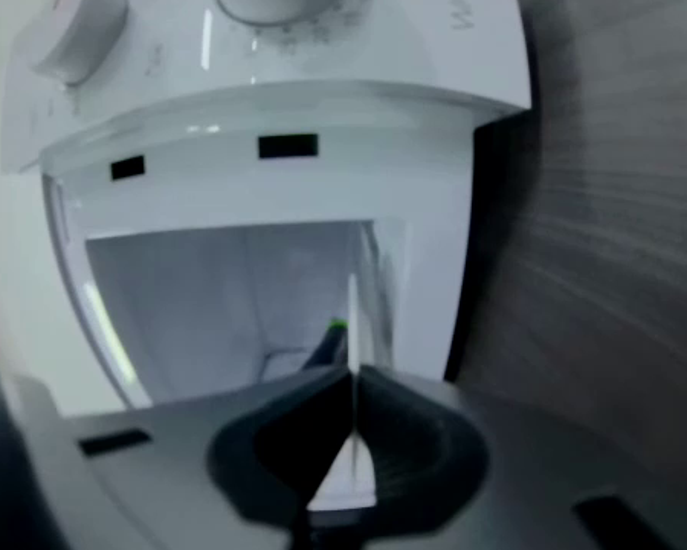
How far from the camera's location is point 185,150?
0.268 ft

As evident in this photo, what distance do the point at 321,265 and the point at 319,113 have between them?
315 mm

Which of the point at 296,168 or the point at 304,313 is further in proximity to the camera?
the point at 304,313

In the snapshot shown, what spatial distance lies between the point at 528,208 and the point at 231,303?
1.273ft

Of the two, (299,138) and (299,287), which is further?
(299,287)

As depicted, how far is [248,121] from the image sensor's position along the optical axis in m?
0.076

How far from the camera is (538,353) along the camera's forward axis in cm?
7.4

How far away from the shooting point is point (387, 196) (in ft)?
0.315

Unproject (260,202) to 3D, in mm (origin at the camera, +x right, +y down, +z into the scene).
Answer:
(-36, -31, 94)

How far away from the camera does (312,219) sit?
99 mm

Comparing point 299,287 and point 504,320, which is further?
point 299,287

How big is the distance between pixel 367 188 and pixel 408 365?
0.106 meters

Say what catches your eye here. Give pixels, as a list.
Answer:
- eggplant (324, 350)

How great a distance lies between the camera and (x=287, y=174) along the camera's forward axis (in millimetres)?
90

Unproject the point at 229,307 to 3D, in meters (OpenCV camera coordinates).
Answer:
(-0.182, 0.054, 0.350)

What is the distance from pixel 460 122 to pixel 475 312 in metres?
0.099

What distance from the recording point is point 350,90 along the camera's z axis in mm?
59

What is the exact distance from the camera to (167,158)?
0.082 metres
